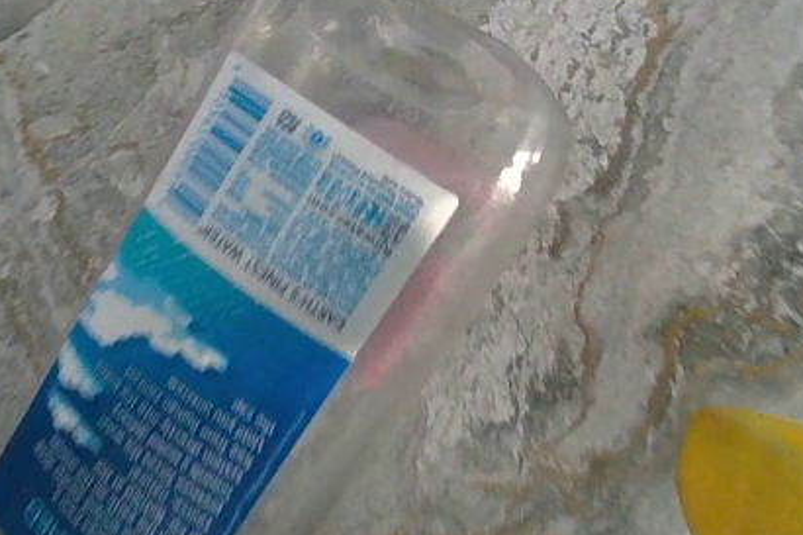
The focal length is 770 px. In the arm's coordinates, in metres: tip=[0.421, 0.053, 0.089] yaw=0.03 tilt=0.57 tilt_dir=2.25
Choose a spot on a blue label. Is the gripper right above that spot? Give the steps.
Blue label: at (237, 359)
Where the gripper would land: (351, 408)
Gap right in the image ~ -0.017 m
Gap up in the image ~ 0.007 m
Image right, in the arm's axes = (cos(yaw), sin(yaw)) = (cos(0.03), sin(0.03)) = (1.000, 0.030)
Image up, in the arm's axes = (-sin(yaw), cos(yaw)) = (-0.030, 1.000)
Move = gap right * image right + gap up * image up = -0.017 * (1.000, 0.030) + 0.007 * (-0.030, 1.000) = (-0.017, 0.006) m
Goal = tip + move = (0.421, 0.053) + (-0.017, 0.006) = (0.404, 0.059) m
Length of the move = sqrt((-0.017)**2 + 0.006**2) = 0.018 m
Lined up (within 0.02 m)? 0.018 < 0.02, so yes
